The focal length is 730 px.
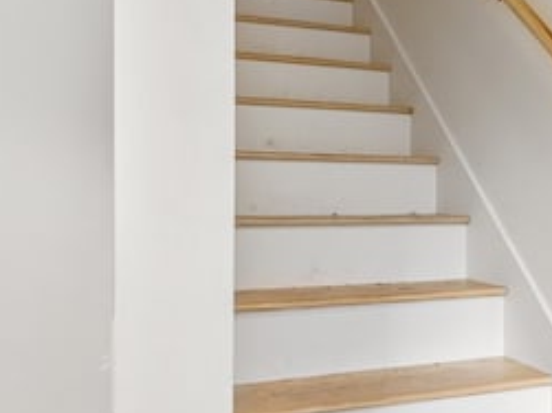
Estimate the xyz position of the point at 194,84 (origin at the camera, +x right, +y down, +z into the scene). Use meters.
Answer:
(-0.12, -0.19, 1.12)

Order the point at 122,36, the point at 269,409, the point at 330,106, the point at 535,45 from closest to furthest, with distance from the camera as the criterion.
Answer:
the point at 122,36 < the point at 269,409 < the point at 535,45 < the point at 330,106

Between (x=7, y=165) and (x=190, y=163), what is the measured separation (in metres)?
1.65

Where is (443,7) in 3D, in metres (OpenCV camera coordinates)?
(0.57, -0.68, 2.41)

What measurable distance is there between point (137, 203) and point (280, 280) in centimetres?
101

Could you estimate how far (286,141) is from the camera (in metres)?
2.44

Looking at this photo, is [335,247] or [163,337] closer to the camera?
[163,337]

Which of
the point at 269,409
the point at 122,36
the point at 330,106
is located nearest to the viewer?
the point at 122,36

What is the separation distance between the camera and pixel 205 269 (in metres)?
1.13

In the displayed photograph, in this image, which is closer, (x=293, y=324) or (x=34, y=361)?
(x=293, y=324)

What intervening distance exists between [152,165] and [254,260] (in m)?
0.95

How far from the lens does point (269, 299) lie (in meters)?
1.84

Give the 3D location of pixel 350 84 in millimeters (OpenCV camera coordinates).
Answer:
(291, -466, 2758)

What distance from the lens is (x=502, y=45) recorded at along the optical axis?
6.75ft

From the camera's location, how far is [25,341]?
8.52 ft

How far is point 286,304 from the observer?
1.80m

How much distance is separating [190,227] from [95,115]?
1678mm

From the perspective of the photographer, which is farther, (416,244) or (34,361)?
(34,361)

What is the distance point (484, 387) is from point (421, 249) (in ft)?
1.83

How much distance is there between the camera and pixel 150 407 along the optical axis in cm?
111

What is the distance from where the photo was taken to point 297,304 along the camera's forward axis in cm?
181

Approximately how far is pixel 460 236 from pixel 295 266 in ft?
1.82

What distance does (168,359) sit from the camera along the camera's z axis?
3.66ft
